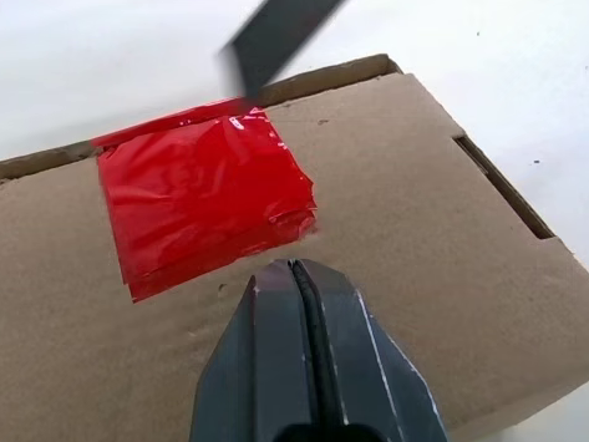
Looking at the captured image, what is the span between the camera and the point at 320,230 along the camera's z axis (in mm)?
112

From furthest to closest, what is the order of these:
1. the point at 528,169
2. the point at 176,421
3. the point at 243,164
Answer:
the point at 528,169 → the point at 243,164 → the point at 176,421

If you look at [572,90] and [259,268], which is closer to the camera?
[259,268]

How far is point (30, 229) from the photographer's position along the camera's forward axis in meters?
0.110

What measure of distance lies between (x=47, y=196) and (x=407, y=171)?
0.088m

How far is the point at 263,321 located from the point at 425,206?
6.0 cm

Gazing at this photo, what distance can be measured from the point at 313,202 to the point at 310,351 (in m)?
0.053

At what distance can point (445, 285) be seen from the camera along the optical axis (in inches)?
4.11

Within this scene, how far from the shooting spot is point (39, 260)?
0.105 m

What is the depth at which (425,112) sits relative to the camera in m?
0.137

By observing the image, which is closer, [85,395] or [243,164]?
[85,395]

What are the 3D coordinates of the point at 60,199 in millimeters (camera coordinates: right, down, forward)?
(-57, -5, 116)

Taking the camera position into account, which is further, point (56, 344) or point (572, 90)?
point (572, 90)

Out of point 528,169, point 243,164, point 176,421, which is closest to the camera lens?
point 176,421

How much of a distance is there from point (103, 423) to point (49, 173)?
6.6cm

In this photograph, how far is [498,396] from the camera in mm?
91

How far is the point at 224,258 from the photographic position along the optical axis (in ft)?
0.347

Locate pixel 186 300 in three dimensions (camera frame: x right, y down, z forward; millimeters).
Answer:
(-22, 17, 100)

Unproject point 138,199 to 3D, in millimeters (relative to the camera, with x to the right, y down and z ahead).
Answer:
(-37, -5, 115)

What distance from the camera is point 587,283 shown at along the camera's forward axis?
0.105 m

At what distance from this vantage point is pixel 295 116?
13.5cm

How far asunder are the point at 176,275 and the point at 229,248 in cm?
1.3
